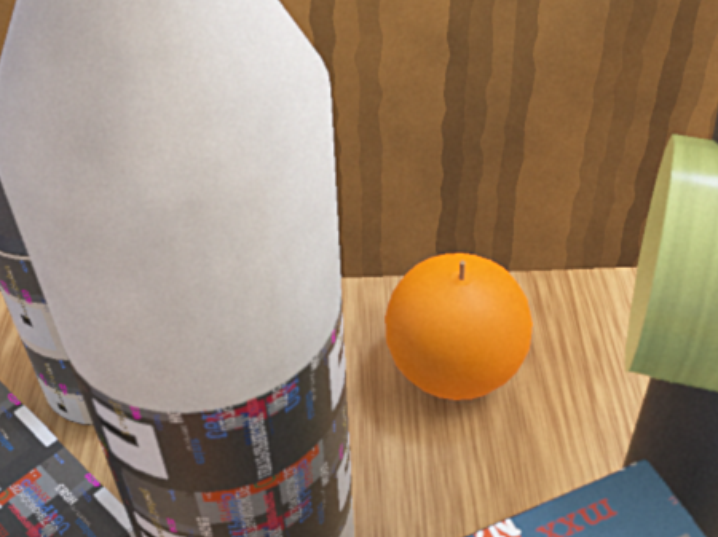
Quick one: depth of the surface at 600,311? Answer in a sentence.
From where the picture was taken, the surface at 600,311 is about 0.490 m away.
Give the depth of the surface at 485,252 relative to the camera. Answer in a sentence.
The camera's distance to the surface at 485,252 comes out to 0.979 m.
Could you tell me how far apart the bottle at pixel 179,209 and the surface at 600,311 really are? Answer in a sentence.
The estimated distance from the surface at 600,311 to the bottle at pixel 179,209 is 0.332 m.
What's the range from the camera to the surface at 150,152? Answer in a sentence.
From the lens, the surface at 150,152 is about 0.202 m away.
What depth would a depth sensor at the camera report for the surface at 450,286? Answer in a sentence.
From where the picture was taken, the surface at 450,286 is about 0.417 m away.
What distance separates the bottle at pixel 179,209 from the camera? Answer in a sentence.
The camera sees the bottle at pixel 179,209 at a depth of 0.208 m.
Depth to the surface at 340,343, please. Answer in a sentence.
The camera sees the surface at 340,343 at a depth of 0.295 m.
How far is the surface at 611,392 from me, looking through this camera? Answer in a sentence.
The photo places the surface at 611,392 at a depth of 0.452 m.
